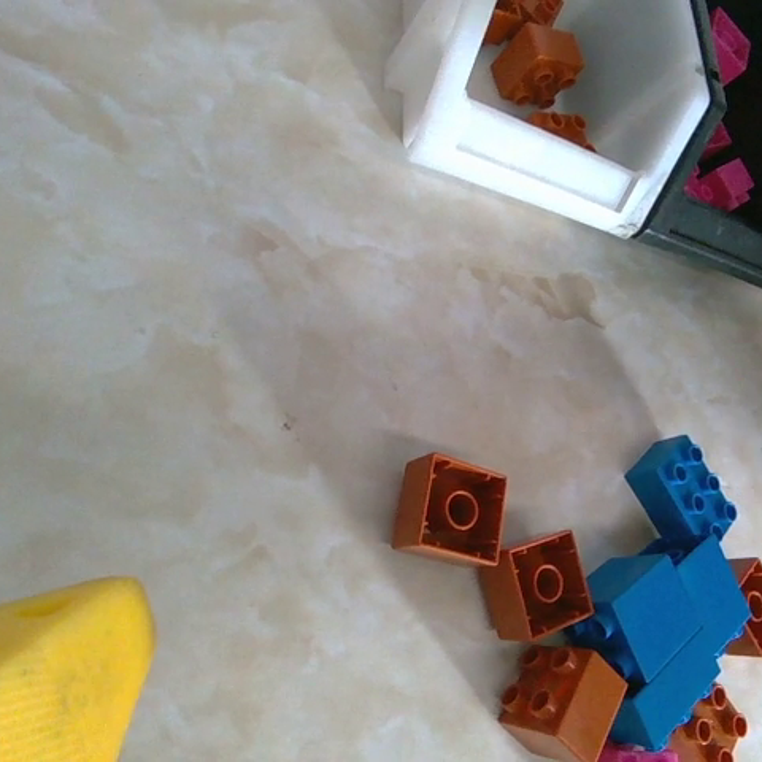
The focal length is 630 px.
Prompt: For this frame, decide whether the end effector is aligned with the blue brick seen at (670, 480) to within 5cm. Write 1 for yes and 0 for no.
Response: 0

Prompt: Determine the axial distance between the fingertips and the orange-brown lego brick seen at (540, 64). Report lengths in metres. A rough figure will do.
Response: About 0.26m

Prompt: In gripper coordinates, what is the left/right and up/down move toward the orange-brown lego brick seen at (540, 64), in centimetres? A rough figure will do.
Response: 4cm to the right, 8cm up

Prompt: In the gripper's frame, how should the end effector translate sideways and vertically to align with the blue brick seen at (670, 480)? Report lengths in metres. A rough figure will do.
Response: 0.09m to the right, 0.09m down

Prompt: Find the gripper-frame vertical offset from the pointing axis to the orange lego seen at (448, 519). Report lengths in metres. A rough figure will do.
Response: 0.06m down

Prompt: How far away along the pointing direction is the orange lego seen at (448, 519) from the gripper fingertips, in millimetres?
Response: About 98mm

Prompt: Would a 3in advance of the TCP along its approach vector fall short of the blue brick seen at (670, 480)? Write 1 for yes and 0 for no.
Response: 1

